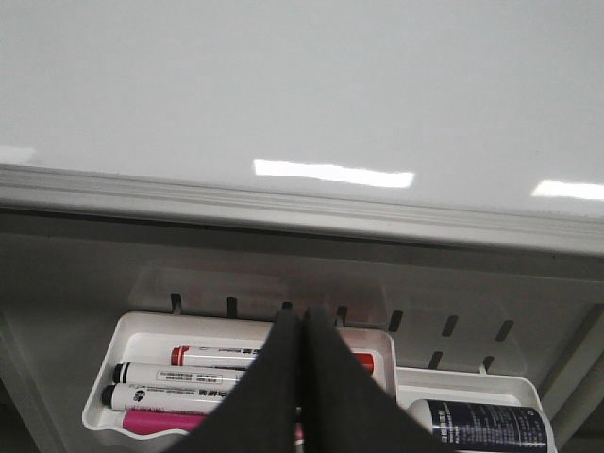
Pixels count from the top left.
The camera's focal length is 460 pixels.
1. In the left-right direction, how far is the small white plastic tray near (105, 387) from the fingers?
left by 13.0 cm
2. In the left-right direction, how far is the dark blue bottle near (486, 427) from the fingers?
right by 12.8 cm
3. In the left-right direction, how far is the red marker near (227, 355) from the fingers?
left by 5.4 cm
4. How far is it, along the gripper's heading, from the fingertips to the red marker near (227, 355)?
17.8 cm
